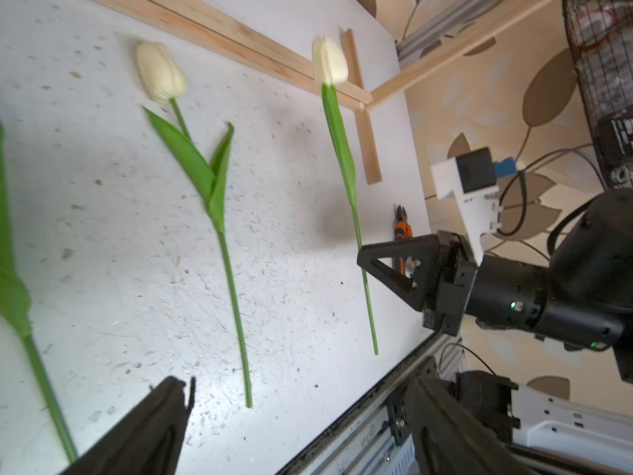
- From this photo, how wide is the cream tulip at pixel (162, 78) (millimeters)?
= 32
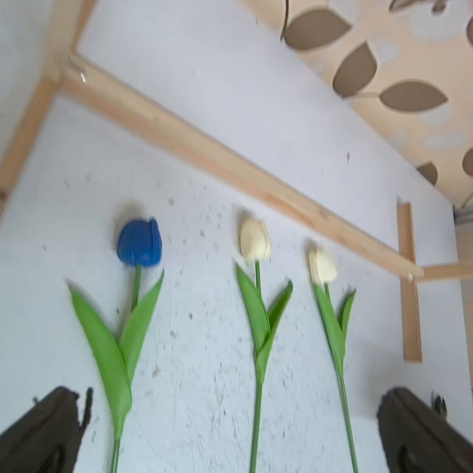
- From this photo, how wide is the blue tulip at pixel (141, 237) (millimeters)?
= 36
